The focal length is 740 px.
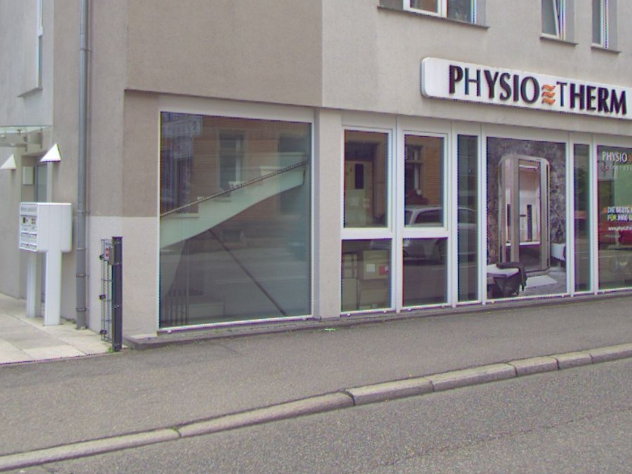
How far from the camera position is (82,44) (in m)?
8.31

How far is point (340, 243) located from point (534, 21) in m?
4.68

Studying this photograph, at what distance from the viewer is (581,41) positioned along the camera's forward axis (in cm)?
1226

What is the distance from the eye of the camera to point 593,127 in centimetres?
1278

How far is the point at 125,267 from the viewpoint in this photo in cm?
771

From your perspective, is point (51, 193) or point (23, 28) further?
point (23, 28)

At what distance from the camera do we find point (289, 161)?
925cm

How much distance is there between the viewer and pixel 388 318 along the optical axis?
9.07m

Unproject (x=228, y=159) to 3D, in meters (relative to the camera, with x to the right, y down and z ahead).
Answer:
(-1.14, -0.96, 9.54)

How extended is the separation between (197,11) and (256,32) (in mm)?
821

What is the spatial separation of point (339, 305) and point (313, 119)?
2307 millimetres

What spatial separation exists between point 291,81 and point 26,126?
13.0ft

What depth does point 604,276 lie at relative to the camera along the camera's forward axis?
1418cm

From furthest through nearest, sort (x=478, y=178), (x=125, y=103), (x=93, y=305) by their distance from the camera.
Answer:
(x=478, y=178) → (x=93, y=305) → (x=125, y=103)

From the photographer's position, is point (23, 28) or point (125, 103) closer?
point (125, 103)

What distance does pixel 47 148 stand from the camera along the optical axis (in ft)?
30.6

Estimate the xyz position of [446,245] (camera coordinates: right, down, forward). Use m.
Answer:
(1.80, 0.10, 10.79)

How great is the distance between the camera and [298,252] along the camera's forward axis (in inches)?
375

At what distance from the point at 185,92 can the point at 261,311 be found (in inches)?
104

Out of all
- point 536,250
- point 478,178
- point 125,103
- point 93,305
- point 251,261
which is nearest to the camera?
point 125,103

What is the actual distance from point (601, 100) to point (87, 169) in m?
8.35

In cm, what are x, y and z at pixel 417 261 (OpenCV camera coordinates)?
(190, 42, 1460)

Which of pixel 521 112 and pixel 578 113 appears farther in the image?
pixel 578 113
